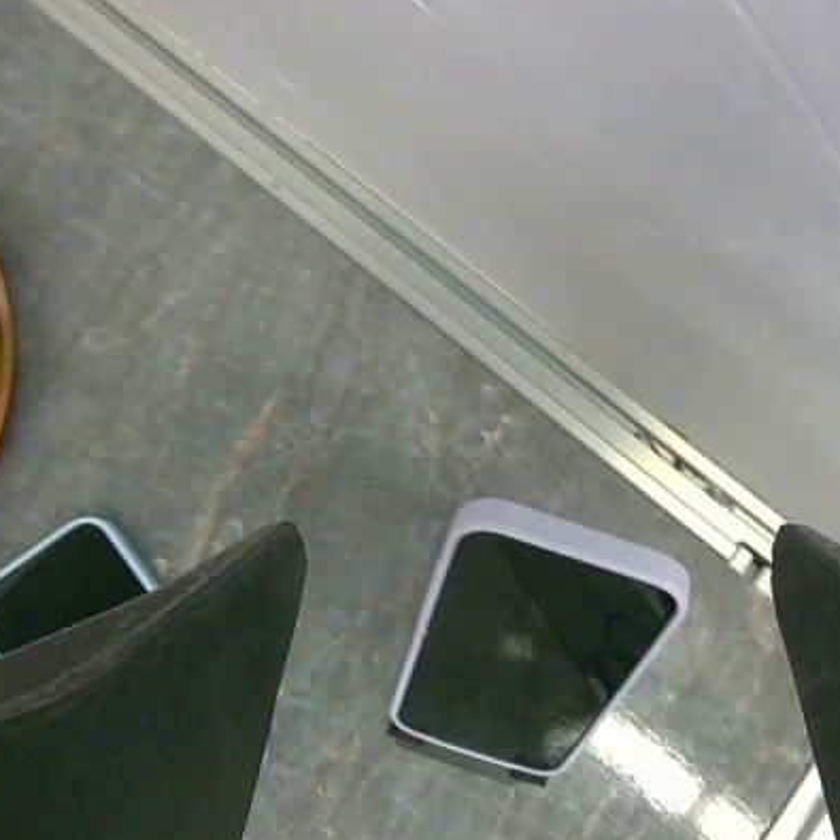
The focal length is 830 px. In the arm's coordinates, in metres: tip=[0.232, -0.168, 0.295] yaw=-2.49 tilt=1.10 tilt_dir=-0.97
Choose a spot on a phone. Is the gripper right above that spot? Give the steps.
Phone: at (84, 570)
Where the gripper would land: (508, 574)
Gap right in the image ≈ -0.196 m
Gap up in the image ≈ 0.011 m
Image right, in the arm's axes = (cos(yaw), sin(yaw)) = (cos(-2.49), sin(-2.49)) = (-0.795, -0.606)
Image up, in the arm's axes = (-sin(yaw), cos(yaw)) = (0.606, -0.795)
Move = gap right · image right + gap up · image up = -0.196 · (-0.795, -0.606) + 0.011 · (0.606, -0.795) = (0.162, 0.110) m
New position = tip + move = (0.232, -0.168) + (0.162, 0.110) = (0.394, -0.058) m
Distance to move = √(0.162² + 0.110²) = 0.196 m
Lined up (within 0.02 m)? 0.196 ≥ 0.02, so no
